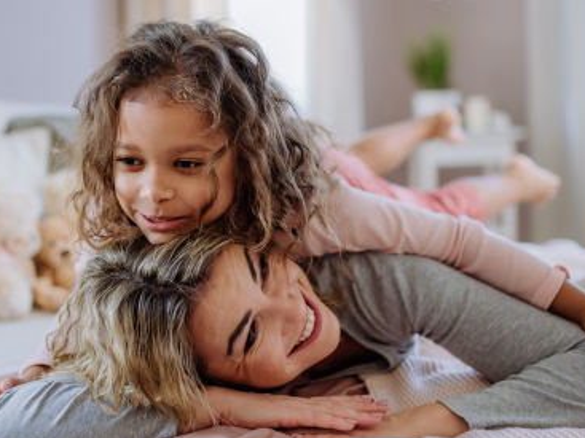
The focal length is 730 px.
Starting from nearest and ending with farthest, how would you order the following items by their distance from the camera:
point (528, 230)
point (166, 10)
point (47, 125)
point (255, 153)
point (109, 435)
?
1. point (109, 435)
2. point (255, 153)
3. point (47, 125)
4. point (166, 10)
5. point (528, 230)

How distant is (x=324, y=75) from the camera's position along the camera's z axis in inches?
134

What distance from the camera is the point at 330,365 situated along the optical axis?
108 cm

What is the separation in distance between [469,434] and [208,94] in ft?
1.64

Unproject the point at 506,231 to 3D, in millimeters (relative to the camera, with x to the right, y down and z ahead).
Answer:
(922, 55, 3254)

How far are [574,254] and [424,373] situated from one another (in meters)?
0.82

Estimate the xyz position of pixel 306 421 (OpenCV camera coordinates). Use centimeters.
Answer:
(2, 23, 84)

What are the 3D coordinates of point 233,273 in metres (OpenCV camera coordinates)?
(-0.07, 0.06, 0.83)

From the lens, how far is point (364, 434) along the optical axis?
0.84 meters

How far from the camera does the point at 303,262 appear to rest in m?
1.04

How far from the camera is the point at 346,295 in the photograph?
104 cm

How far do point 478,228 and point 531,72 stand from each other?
2701mm

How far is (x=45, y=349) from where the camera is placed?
100cm

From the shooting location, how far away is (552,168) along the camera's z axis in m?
3.56

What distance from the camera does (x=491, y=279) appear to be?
108 cm

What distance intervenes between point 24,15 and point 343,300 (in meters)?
1.96

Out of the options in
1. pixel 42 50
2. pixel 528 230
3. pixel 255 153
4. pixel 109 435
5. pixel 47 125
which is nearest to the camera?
pixel 109 435

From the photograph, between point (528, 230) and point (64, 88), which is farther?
point (528, 230)

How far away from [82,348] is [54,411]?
11cm

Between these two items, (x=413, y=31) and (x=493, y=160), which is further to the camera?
(x=413, y=31)

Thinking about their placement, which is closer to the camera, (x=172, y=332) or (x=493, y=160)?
(x=172, y=332)

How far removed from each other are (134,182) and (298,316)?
271mm

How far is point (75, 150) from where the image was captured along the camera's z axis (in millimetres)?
1079
